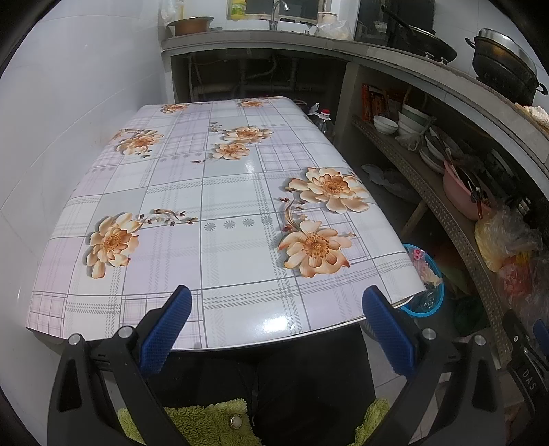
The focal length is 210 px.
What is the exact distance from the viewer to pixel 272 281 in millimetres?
217

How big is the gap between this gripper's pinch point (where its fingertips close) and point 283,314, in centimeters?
7.9

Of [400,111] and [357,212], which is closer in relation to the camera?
[357,212]

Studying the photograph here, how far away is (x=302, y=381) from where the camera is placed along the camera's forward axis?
19.1 centimetres

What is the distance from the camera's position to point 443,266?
2.116 ft

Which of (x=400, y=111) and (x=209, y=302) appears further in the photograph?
(x=400, y=111)

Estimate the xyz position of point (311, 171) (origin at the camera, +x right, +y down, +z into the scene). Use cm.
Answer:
(6.4, -10.4, 35.0)

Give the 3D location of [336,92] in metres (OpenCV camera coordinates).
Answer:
(0.467, -1.045, 1.296)

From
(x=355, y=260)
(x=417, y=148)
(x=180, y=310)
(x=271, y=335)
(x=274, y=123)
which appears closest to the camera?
(x=180, y=310)

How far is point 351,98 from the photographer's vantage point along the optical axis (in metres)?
0.885

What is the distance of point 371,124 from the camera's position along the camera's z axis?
872mm

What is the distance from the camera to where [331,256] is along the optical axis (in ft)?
0.788

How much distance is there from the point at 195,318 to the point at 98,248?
18.2cm

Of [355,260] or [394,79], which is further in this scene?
[394,79]

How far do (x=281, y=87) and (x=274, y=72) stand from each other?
128mm

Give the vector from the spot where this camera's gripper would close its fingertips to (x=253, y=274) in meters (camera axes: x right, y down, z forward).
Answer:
(-0.022, 0.011, 0.089)

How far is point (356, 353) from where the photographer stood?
21.6 centimetres

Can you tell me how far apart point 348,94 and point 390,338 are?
118.5cm

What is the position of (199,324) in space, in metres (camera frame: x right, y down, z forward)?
(-0.071, 0.089, 0.179)

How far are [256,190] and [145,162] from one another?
0.251 metres

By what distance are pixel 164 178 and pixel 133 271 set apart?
0.179m

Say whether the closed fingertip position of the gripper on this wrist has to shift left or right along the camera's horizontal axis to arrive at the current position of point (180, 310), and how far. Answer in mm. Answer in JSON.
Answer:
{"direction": "left", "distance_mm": 46}

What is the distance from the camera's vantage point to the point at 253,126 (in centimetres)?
46.7

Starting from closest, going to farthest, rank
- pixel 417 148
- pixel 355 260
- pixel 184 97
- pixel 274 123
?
pixel 355 260, pixel 274 123, pixel 417 148, pixel 184 97

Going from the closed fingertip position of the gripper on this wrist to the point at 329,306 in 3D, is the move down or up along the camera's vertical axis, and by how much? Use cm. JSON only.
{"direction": "down", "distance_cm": 4.3}

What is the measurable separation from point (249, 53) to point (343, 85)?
22.22 inches

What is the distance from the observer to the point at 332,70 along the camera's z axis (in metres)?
1.162
